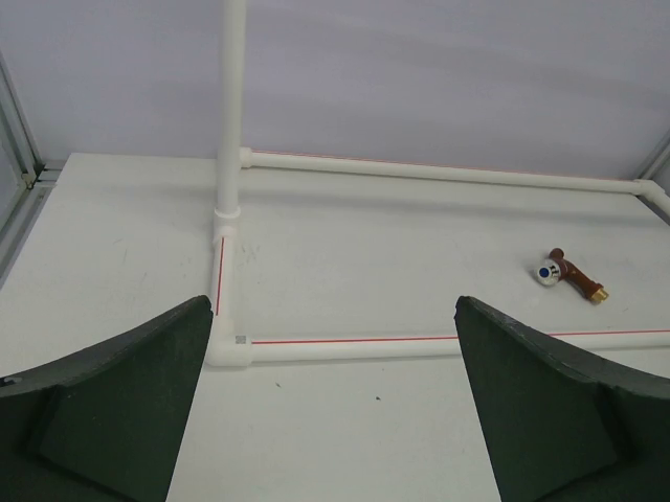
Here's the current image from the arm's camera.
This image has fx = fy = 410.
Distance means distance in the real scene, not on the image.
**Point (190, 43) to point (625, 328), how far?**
73.0 centimetres

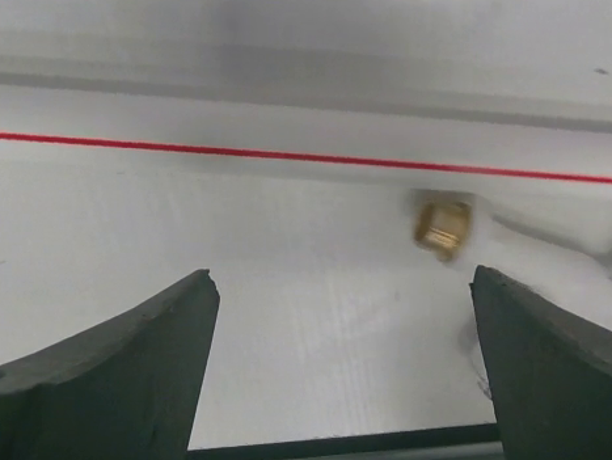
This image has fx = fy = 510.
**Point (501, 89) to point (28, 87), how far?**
16.9 centimetres

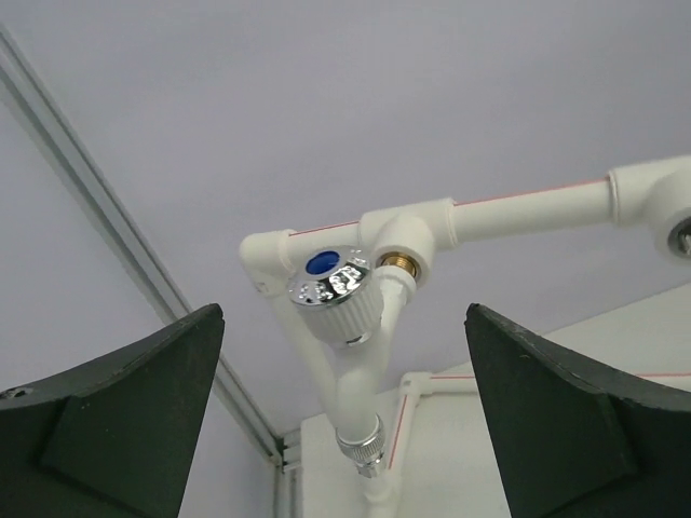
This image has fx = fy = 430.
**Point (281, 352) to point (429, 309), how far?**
22.3 centimetres

